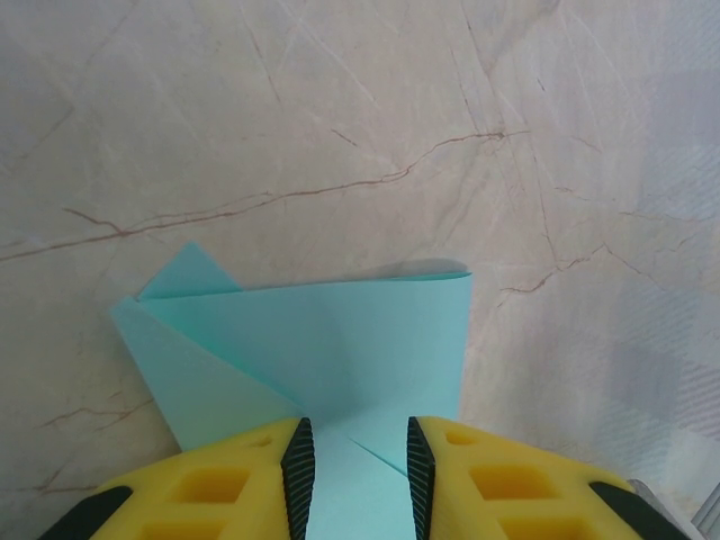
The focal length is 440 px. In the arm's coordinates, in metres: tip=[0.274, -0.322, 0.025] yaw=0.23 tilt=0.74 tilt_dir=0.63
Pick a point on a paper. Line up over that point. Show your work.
Paper: pixel (358, 357)
Where the gripper would land: (328, 419)
Gap right in the image ~ 0.008 m
Gap up in the image ~ 0.013 m
Image right, in the arm's axes = (cos(yaw), sin(yaw)) = (cos(0.23), sin(0.23)) = (0.974, 0.228)
Image up, in the arm's axes = (-sin(yaw), cos(yaw)) = (-0.228, 0.974)
Move = gap right * image right + gap up * image up = 0.008 * (0.974, 0.228) + 0.013 * (-0.228, 0.974) = (0.005, 0.014) m
Goal = tip + move = (0.274, -0.322) + (0.005, 0.014) = (0.279, -0.308) m
Length of the move = sqrt(0.005**2 + 0.014**2) = 0.015 m
Lined up before moving (within 0.02 m)? 0.015 < 0.02, so yes
